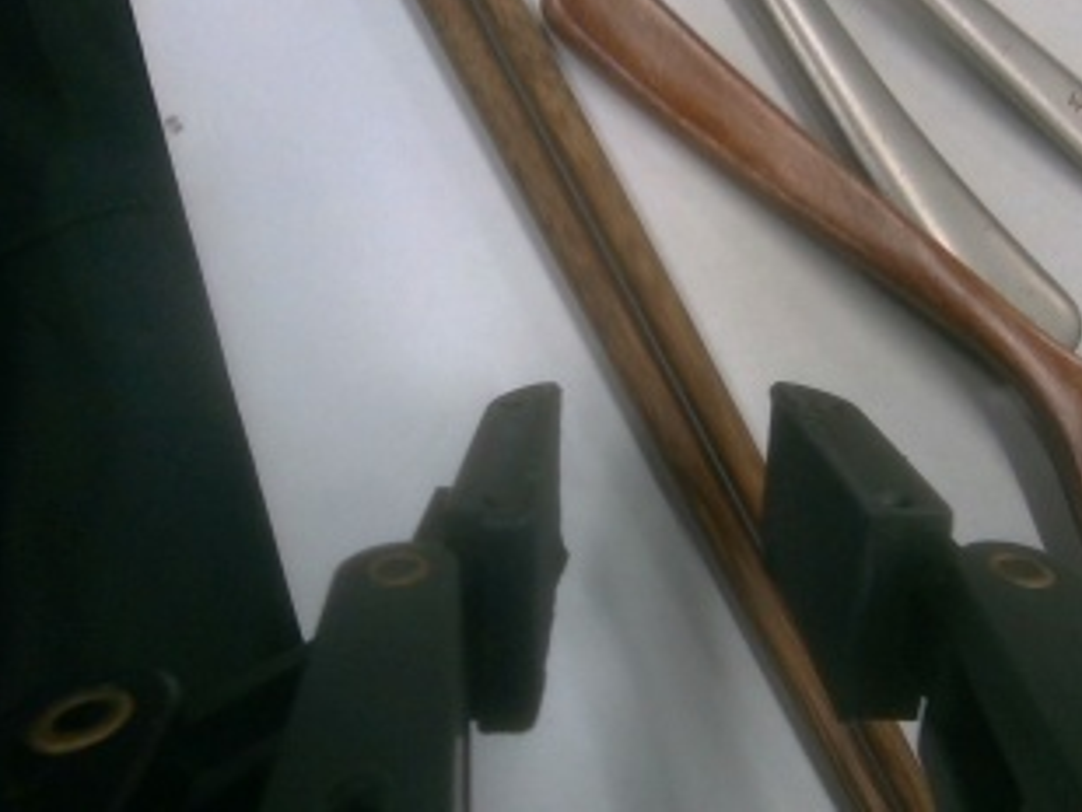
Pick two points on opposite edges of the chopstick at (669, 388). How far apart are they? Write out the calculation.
Actual size ≈ 1.4 cm
Endpoints: (636, 406), (711, 368)
Size in the image = √((711 − 636)² + (406 − 368)²) = 84 px
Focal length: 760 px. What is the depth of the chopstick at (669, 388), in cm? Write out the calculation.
Distance = focal length × actual size / size in the image = 760 × 1.4 / 84 = 12.7 cm
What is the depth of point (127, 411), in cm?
16.0
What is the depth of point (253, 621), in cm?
15.1
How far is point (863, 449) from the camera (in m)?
0.082
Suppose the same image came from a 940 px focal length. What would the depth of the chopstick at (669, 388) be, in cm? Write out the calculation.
Distance = focal length × actual size / size in the image = 940 × 1.4 / 84 = 15.7 cm
